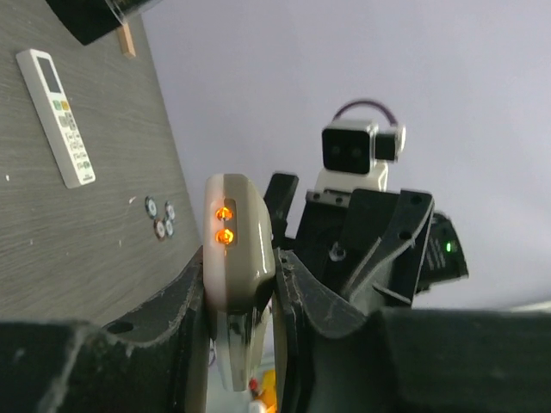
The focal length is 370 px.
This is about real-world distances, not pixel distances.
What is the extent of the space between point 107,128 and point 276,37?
469 millimetres

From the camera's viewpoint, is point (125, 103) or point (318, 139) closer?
point (125, 103)

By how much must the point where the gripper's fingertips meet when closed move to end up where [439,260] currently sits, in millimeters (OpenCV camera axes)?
(152, 27, 177)

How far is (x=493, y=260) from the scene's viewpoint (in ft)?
2.802

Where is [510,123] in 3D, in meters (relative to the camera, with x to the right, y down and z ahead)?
(0.504, -0.179, 0.823)

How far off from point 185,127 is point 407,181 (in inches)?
20.49

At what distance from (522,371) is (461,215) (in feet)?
2.963

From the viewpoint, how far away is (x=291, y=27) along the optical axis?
0.826 meters

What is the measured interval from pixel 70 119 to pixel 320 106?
0.560 m

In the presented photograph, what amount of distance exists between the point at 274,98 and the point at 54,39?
0.480 meters

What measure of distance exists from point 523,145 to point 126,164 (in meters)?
0.812

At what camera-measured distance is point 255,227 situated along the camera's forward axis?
113mm

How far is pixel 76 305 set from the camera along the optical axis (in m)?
0.373

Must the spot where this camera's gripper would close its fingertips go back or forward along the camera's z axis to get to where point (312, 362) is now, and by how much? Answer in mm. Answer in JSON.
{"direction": "back", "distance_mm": 83}

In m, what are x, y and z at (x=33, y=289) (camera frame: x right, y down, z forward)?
(-0.218, 0.075, 0.320)

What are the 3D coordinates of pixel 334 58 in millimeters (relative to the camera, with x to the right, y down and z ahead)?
(129, -328, 827)

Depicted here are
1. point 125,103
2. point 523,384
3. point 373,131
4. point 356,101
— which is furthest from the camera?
point 356,101

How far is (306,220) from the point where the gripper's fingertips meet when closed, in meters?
0.176

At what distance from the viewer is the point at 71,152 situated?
0.397 metres

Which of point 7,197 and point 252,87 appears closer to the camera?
point 7,197

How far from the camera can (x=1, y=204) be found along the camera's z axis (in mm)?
308

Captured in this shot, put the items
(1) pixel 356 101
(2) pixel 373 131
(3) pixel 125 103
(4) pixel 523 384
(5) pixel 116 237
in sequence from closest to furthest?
1. (4) pixel 523 384
2. (2) pixel 373 131
3. (5) pixel 116 237
4. (3) pixel 125 103
5. (1) pixel 356 101

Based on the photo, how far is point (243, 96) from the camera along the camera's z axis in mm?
845

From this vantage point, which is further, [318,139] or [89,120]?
[318,139]

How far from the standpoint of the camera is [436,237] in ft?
1.085

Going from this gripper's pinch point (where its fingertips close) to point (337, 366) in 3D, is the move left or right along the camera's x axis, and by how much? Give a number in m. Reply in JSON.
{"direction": "right", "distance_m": 0.020}

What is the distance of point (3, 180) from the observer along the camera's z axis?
31.7 centimetres
